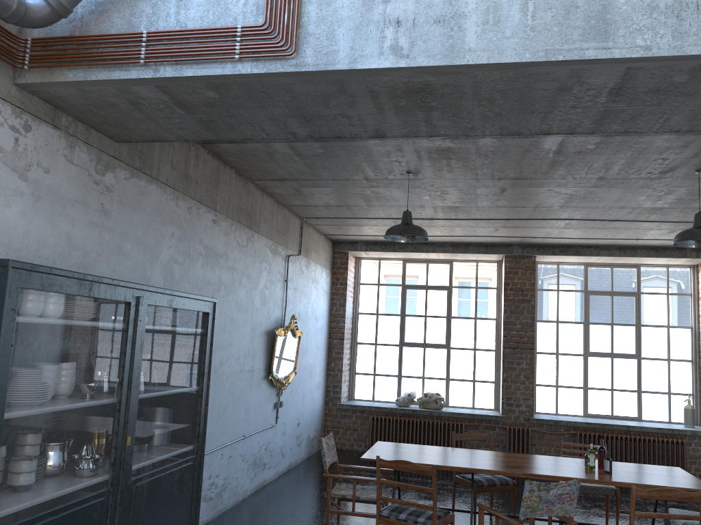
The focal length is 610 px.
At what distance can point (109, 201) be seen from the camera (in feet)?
15.2

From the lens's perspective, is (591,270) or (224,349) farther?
(591,270)

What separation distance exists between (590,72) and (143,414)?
3.46 meters

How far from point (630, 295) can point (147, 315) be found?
9735 mm

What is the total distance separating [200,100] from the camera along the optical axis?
3751 millimetres

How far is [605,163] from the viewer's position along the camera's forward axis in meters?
6.10

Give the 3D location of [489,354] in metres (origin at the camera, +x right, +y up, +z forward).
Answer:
(2.68, -1.77, 11.68)

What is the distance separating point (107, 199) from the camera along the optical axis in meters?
4.59

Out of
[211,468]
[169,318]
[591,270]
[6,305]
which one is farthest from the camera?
[591,270]

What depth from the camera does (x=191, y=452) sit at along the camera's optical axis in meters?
4.82

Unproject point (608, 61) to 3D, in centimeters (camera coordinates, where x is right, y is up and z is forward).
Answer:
(127, 99, 298)

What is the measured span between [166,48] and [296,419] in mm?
7221

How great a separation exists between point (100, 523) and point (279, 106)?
275 centimetres

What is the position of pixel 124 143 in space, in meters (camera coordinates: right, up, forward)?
(-1.79, 0.94, 4.79)

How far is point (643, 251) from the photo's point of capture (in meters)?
10.6

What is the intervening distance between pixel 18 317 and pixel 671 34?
344 cm

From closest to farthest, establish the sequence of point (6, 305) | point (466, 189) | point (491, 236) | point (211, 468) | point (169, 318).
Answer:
point (6, 305), point (169, 318), point (211, 468), point (466, 189), point (491, 236)

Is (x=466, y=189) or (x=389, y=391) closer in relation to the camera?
(x=466, y=189)

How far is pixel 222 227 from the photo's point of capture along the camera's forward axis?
21.9 ft

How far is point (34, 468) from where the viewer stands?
311cm

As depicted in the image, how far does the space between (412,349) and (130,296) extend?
8652 millimetres

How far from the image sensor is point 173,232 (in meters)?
5.60

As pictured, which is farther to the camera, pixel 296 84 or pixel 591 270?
pixel 591 270
